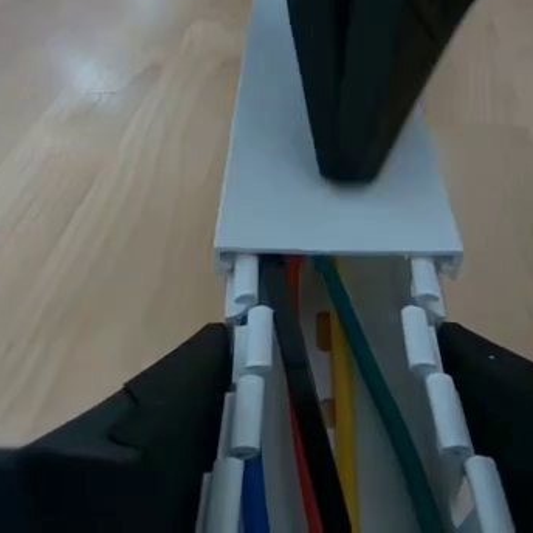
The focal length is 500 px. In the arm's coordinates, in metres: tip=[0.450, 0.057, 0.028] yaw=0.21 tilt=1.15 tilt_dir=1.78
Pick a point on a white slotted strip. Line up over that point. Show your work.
White slotted strip: pixel (336, 194)
Where the gripper would land: (335, 396)
Gap right in the picture ≈ 0.000 m
Gap up in the picture ≈ 0.025 m
Picture right, in the arm's axes = (cos(yaw), sin(yaw)) = (cos(0.21), sin(0.21)) = (0.978, 0.208)
Picture up, in the arm's axes = (-sin(yaw), cos(yaw)) = (-0.208, 0.978)
Move = gap right × picture right + gap up × picture up = 0.000 × (0.978, 0.208) + 0.025 × (-0.208, 0.978) = (-0.005, 0.024) m
Goal = tip + move = (0.450, 0.057) + (-0.005, 0.024) = (0.445, 0.081) m
Length of the move = √((-0.005)² + 0.024²) = 0.025 m
Lined up before the move (within 0.02 m)? 0.025 ≥ 0.02, so no
